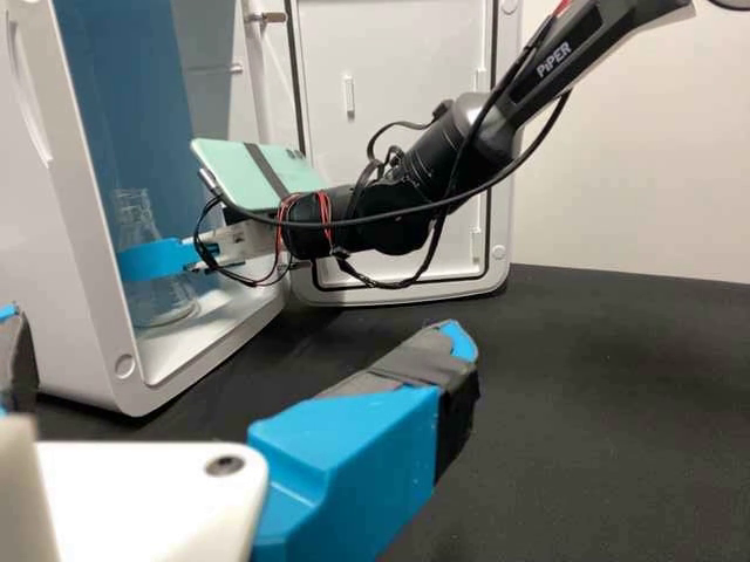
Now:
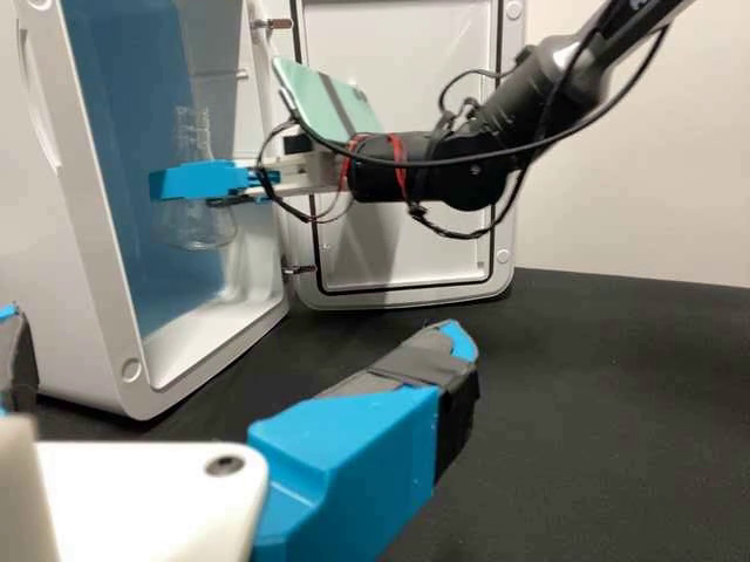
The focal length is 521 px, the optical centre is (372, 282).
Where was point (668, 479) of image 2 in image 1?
[663, 474]
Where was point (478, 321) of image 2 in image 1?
[477, 319]
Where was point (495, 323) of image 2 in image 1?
[493, 321]
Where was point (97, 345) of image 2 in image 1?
[91, 342]
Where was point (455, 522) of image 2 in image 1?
[450, 518]
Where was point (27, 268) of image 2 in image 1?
[19, 265]
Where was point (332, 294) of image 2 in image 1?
[328, 290]
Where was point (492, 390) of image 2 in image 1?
[492, 388]
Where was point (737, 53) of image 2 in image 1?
[733, 47]
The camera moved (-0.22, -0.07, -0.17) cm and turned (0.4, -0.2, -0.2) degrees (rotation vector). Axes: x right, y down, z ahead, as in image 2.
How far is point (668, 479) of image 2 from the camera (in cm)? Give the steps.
In image 1: (663, 474)
Lens distortion: small
With the camera's turn undone = (663, 474) rotated by (-0.4, 0.2, 0.2) degrees = (665, 480)
Disparity in x = 665 − 668 = -3 px, too small to triangulate
Estimated depth ≈ 35.5 cm
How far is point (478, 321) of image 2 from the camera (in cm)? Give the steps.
In image 1: (477, 319)
Lens distortion: small
With the camera's turn undone = (477, 319) rotated by (-0.4, 0.2, 0.2) degrees = (479, 323)
Disparity in y = 323 − 321 = 2 px, too small to triangulate
Estimated depth ≈ 59.1 cm
